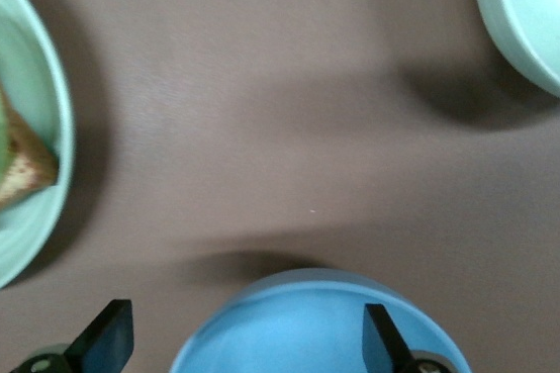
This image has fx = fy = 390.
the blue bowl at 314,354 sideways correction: 3.2 centimetres to the right
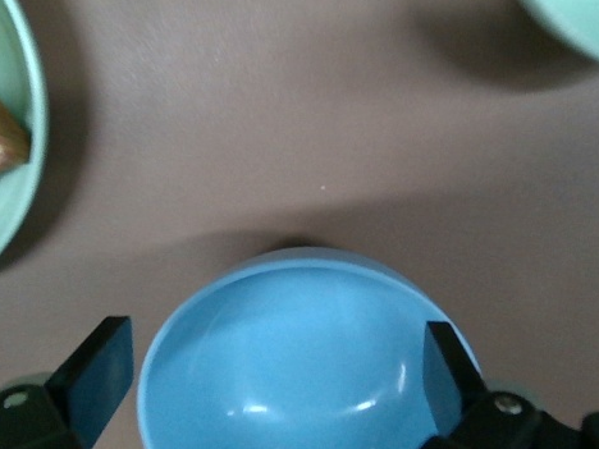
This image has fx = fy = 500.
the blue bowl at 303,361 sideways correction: 0.7 centimetres to the right
